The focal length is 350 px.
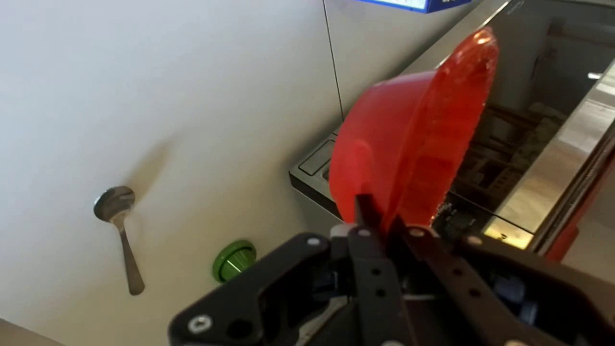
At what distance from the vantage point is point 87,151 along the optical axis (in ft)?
1.016

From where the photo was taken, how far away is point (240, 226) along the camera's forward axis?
1.618 ft

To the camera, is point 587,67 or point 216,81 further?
point 587,67

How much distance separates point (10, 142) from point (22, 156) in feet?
0.047

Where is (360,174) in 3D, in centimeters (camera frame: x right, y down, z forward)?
(2.2, 0.0, 15.3)

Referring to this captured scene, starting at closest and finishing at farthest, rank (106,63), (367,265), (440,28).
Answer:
(367,265) → (106,63) → (440,28)

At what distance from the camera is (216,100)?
376 mm

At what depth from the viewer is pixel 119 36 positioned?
28.8 cm

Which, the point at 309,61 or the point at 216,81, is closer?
the point at 216,81

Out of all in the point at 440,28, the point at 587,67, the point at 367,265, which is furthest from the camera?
the point at 440,28

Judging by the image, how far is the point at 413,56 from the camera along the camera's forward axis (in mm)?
608

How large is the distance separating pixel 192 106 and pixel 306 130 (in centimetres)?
18.0

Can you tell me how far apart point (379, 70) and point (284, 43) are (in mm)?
206

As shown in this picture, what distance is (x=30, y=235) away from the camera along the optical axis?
1.014ft

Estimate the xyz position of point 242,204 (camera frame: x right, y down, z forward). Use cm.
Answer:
(-9.0, 4.0, 47.5)

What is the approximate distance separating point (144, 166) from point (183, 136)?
0.049 m

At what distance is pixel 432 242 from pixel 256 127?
339 millimetres

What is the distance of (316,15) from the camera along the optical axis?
0.419 metres

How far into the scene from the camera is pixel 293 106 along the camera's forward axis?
461 mm

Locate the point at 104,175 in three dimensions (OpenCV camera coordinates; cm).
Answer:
(-19.2, 0.0, 33.0)

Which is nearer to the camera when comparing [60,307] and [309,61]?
[60,307]

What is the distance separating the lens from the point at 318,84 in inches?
18.65

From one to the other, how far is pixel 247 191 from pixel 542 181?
1.131ft
